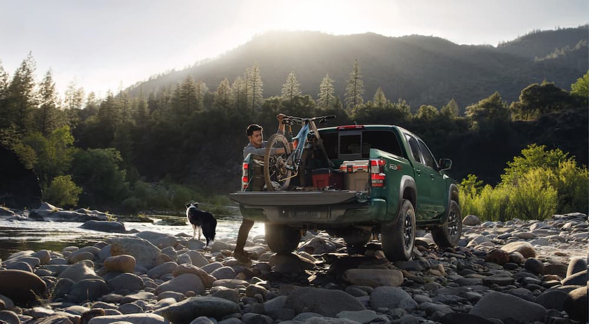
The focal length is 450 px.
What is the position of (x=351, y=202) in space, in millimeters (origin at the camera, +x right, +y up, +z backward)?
(709, -503, -5602)

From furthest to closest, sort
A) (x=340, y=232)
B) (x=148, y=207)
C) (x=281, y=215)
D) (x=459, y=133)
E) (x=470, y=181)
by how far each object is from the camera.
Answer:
1. (x=459, y=133)
2. (x=148, y=207)
3. (x=470, y=181)
4. (x=340, y=232)
5. (x=281, y=215)

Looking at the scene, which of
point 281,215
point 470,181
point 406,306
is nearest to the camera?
point 406,306

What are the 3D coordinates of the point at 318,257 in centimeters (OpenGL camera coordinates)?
(44, -176, -827)

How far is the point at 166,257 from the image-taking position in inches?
299

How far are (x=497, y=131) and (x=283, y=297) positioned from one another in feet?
255

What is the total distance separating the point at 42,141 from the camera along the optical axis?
47344 millimetres

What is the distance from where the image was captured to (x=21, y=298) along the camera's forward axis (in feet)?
17.3

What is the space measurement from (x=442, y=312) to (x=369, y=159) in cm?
208

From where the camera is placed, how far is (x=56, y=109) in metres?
59.7

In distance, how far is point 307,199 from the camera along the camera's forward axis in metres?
5.58

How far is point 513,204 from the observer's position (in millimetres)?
15648

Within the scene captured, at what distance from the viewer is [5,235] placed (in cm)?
1505

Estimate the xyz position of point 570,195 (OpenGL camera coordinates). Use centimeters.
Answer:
(1033, -127, -1683)

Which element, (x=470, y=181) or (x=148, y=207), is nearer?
(x=470, y=181)

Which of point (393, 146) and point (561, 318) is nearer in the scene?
point (561, 318)

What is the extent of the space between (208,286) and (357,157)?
307 cm

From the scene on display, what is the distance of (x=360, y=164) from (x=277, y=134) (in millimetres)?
1292

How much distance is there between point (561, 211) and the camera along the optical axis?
16.5 meters

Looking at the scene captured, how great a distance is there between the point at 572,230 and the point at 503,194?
475 cm

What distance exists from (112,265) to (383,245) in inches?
157

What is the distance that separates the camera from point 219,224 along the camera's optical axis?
23609mm

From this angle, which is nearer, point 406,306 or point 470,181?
point 406,306
